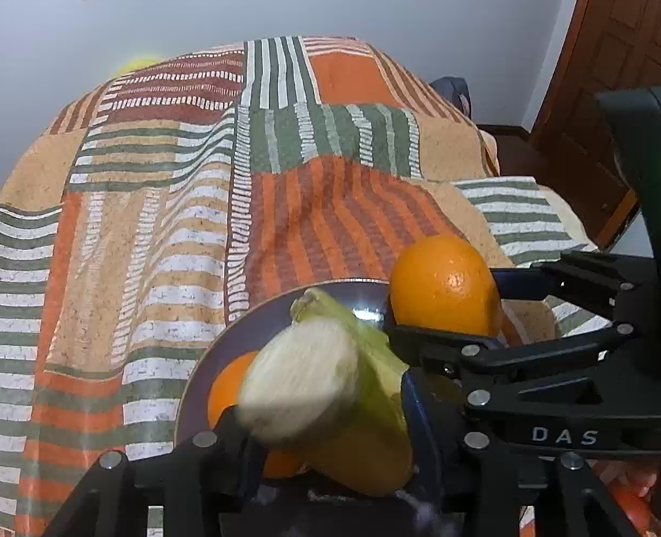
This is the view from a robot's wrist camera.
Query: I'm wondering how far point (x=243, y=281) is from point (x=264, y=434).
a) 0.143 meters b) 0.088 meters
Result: a)
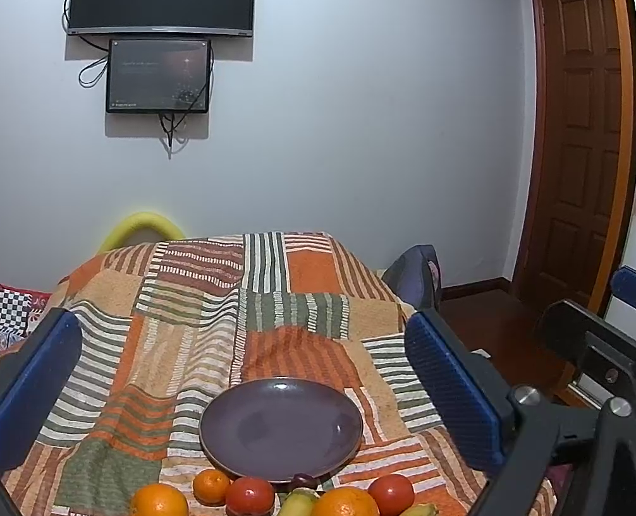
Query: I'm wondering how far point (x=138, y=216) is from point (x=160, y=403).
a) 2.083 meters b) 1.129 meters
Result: b)
